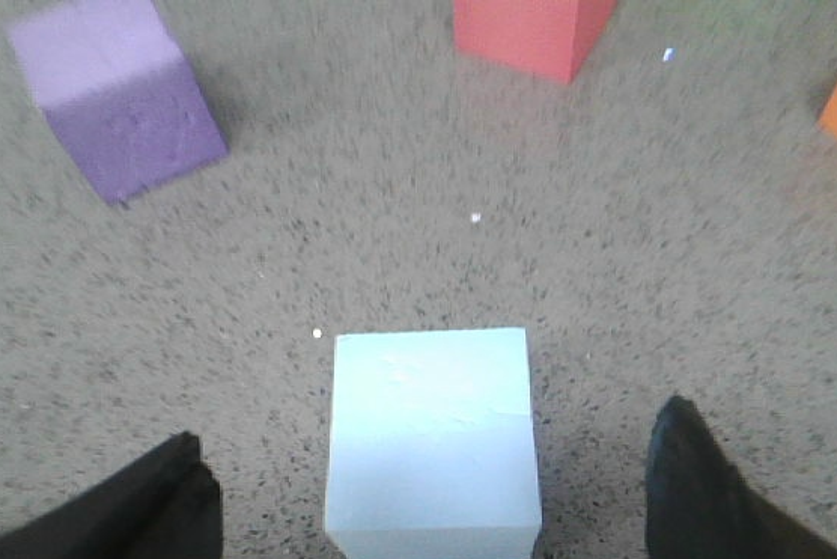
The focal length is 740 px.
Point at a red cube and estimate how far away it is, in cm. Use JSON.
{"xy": [547, 38], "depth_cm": 33.6}
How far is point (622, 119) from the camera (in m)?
0.34
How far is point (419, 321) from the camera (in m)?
0.29
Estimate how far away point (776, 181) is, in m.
0.32
